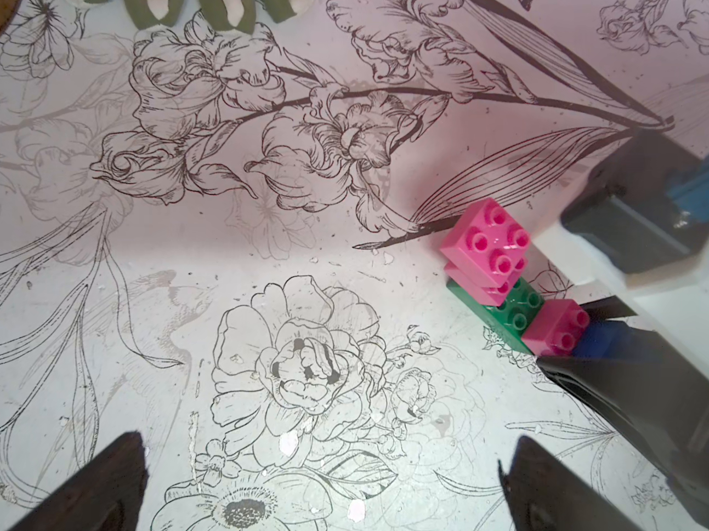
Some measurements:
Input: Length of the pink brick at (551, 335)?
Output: 3.5 cm.
